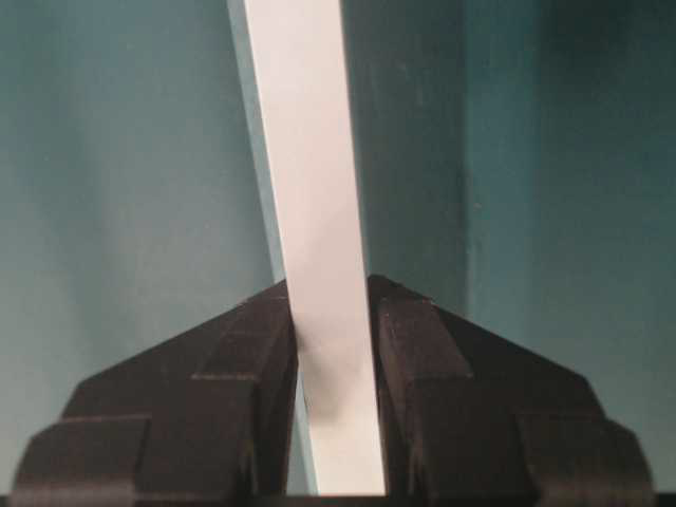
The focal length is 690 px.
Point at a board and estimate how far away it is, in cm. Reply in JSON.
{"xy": [307, 138], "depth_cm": 11.6}
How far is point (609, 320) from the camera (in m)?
0.232
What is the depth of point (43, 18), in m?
0.190
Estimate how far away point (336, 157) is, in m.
0.117
